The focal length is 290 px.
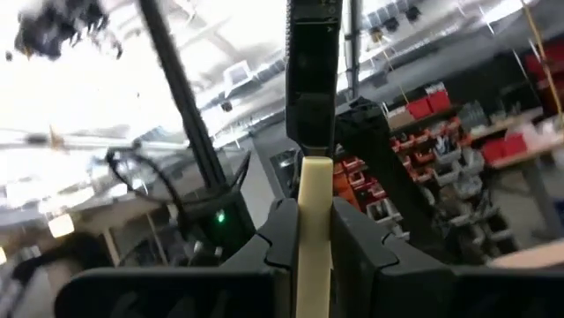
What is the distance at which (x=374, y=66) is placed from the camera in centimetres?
453.0

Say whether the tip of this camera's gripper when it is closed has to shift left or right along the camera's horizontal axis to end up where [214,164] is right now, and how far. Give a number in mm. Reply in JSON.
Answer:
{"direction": "left", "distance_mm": 147}

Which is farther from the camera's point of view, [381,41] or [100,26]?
[381,41]

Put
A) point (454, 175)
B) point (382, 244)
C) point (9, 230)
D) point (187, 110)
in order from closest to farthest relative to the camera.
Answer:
point (382, 244) < point (187, 110) < point (454, 175) < point (9, 230)

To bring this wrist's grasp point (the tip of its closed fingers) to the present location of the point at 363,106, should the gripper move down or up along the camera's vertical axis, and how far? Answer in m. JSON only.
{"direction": "up", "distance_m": 0.104}

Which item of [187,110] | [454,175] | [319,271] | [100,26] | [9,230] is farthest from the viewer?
[9,230]

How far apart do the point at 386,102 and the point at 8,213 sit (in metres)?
5.545

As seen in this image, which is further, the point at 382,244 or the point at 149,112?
the point at 149,112

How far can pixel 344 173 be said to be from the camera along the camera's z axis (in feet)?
7.742

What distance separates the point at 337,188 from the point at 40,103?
3206 mm

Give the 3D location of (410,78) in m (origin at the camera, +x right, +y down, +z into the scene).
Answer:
(2.000, -1.291, 4.449)

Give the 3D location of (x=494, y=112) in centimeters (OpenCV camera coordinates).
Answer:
(297.0, -66.9, 394.5)

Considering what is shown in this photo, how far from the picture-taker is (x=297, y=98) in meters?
0.100

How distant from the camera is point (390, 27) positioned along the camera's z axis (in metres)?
3.922

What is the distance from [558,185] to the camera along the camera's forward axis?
2785mm

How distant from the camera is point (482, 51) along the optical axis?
160.95 inches

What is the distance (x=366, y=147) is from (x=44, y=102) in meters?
3.740

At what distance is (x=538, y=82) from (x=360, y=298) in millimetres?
5046

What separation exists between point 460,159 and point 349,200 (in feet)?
2.853

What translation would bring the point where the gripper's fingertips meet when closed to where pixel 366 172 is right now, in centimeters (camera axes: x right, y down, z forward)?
(65.8, 8.0, 217.8)

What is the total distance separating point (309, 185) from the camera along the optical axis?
0.316 feet

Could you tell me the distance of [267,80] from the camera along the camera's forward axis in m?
4.145

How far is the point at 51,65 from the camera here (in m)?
2.638

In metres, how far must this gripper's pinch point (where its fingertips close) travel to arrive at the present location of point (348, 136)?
0.346

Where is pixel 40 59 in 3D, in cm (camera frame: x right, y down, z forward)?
(-210.6, -87.5, 244.5)

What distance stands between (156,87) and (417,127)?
9.910 feet

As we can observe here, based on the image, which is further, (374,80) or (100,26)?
(374,80)
